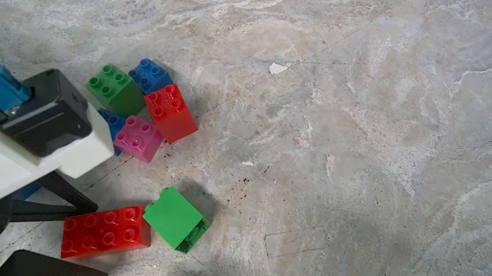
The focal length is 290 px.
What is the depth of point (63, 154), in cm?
16.0
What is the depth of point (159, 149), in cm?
28.8
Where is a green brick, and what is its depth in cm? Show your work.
Position in the image: (113, 86)
Edges: (104, 105), (132, 79)
Apparent span = sqrt((132 - 104)**2 + (105 - 79)**2) = 38 px
Physical span ~ 3.4 cm
Depth = focal length * physical span / apparent span = 290 * 3.4 / 38 = 25.9 cm
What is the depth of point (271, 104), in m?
0.312
